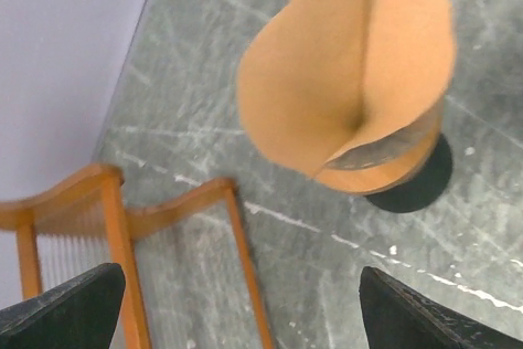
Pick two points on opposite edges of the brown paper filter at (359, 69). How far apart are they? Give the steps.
True span ~ 9.3 cm
Edges: (263, 28), (441, 104)
Apparent span = sqrt((441 - 263)**2 + (104 - 28)**2) = 194 px
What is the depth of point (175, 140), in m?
0.566
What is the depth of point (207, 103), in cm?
54.7
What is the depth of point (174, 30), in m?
0.594
